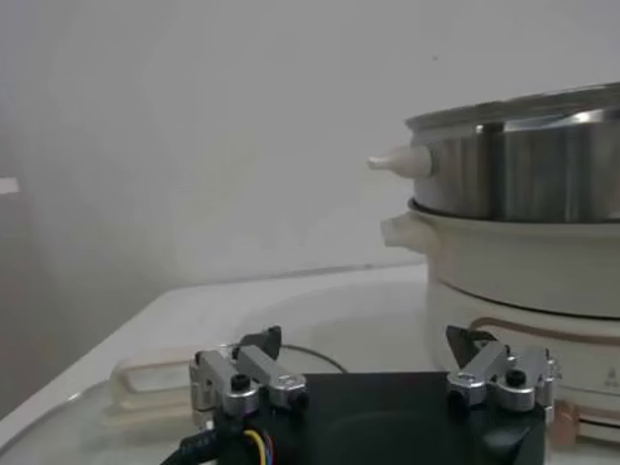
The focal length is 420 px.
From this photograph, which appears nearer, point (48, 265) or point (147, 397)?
point (147, 397)

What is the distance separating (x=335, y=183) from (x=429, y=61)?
9.38 inches

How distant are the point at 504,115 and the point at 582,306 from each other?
0.121 metres

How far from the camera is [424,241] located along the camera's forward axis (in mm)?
318

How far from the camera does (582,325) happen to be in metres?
0.231

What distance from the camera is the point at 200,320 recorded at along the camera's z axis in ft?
1.902

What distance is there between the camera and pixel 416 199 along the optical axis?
346 mm

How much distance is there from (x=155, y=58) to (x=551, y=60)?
0.609 m

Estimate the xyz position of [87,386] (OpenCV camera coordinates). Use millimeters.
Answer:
(-228, 158, 443)

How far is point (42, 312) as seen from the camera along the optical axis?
791 mm

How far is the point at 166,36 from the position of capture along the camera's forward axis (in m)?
0.653

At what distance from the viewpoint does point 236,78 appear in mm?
658

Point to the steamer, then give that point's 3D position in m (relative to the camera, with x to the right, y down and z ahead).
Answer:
[594,254], at (0.159, 0.012, 0.218)

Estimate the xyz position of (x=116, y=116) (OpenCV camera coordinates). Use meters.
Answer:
(-0.308, -0.185, 0.691)

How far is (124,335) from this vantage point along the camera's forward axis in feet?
1.875

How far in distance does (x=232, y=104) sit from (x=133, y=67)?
6.44 inches

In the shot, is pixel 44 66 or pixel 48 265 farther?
pixel 48 265

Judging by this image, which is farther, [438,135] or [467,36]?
[467,36]
